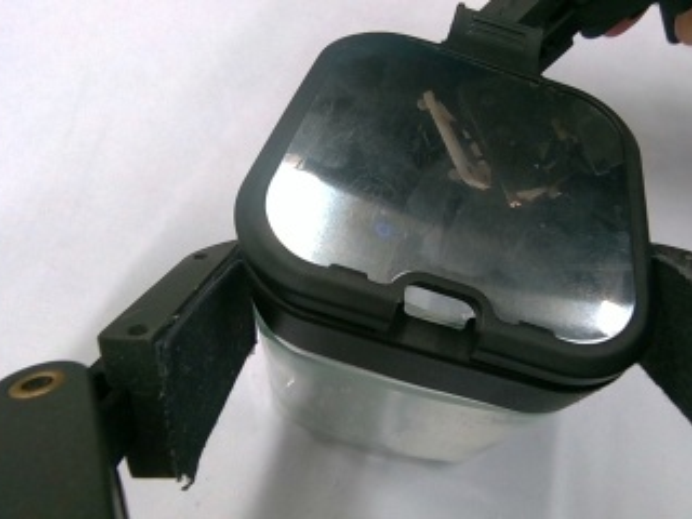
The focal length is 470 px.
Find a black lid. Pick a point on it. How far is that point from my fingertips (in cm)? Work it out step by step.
Where the fingertips would meet: pixel (433, 268), depth ≈ 11.2 cm
Black lid: pixel (440, 191), depth ≈ 8.3 cm
Forward = object depth - fingertip depth = 8.3 - 11.2 = -2.9 cm
Right of the fingertips ≈ -0.1 cm
Down from the fingertips ≈ -1.4 cm
Distance = √(forward² + right² + down²) = √((-2.9)² + (-0.1)² + (-1.4)²) = 3.2 cm
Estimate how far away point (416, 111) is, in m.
0.091
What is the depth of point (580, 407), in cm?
16.3
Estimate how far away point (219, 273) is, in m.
0.083
